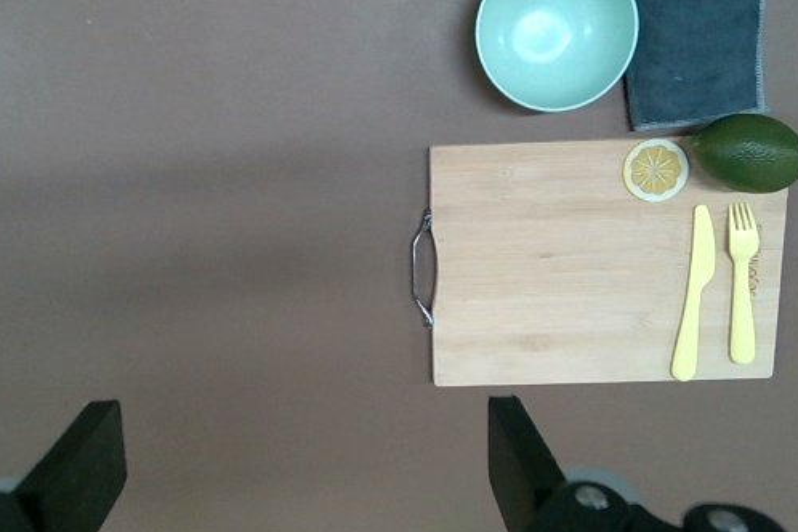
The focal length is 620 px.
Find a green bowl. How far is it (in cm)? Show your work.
Location: (556, 20)
Endpoints: (476, 28), (638, 28)
Span in the image = 638 - 476 = 162 px
Real span: about 13.4 cm
Depth = focal length * real span / span in the image = 620 * 13.4 / 162 = 51.3 cm
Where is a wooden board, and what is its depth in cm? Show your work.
Location: (563, 268)
Endpoints: (437, 264), (780, 257)
Span in the image = sqrt((780 - 437)^2 + (264 - 257)^2) = 343 px
Real span: about 32.3 cm
Depth = focal length * real span / span in the image = 620 * 32.3 / 343 = 58.4 cm
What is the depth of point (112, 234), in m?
0.60
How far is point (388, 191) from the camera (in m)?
0.58
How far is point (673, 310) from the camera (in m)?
0.59
